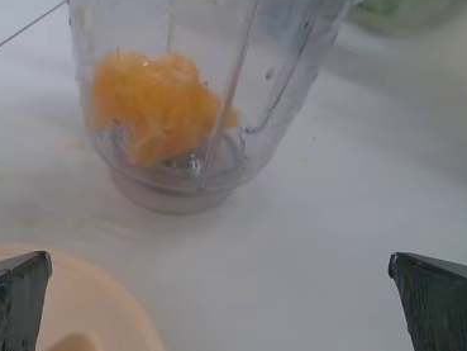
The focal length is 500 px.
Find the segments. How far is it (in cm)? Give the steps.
Pixel: (157, 105)
Edge pixels: (108, 55), (197, 147)
Apparent span = √((197 − 108)² + (147 − 55)²) = 128 px
True span ≈ 5.2 cm
Depth = focal length × true span ÷ apparent span = 500 × 5.2 ÷ 128 = 20.3 cm
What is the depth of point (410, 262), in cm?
9.3
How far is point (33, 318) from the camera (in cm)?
9.0
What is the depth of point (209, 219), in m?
0.25
